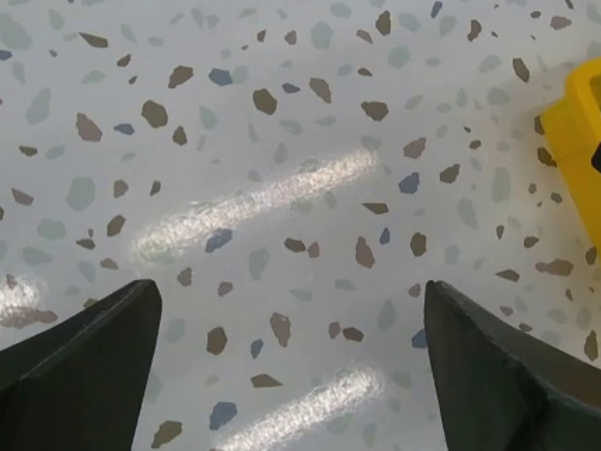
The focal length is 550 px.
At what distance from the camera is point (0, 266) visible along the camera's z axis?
310 mm

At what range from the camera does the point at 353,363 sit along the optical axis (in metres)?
0.343

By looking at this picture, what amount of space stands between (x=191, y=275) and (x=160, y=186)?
0.188ft

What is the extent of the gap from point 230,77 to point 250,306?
14.9cm

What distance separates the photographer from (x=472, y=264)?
372 millimetres

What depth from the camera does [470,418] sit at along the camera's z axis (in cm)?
10.7

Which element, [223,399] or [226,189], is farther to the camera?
[226,189]

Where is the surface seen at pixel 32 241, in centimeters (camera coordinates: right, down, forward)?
(-15.2, 0.9, 31.6)

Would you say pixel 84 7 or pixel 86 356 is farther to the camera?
pixel 84 7

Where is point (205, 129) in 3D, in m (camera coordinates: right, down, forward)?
(-0.061, -0.061, 0.348)

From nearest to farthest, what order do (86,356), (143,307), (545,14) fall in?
(86,356)
(143,307)
(545,14)

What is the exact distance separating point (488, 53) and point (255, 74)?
18.1 centimetres

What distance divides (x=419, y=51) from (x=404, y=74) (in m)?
0.024

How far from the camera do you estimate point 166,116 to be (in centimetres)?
34.4

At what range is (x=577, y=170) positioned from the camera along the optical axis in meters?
0.381

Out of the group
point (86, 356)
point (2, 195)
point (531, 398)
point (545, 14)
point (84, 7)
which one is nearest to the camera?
point (531, 398)

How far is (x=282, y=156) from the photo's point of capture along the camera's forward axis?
356 millimetres

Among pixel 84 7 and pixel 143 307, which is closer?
pixel 143 307

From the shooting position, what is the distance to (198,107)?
35.0cm

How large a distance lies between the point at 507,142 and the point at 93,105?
0.941 feet

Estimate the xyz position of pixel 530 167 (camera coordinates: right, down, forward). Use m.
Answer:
(0.170, -0.043, 0.396)

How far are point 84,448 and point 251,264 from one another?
0.238 metres

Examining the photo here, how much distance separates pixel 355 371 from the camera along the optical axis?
1.124ft
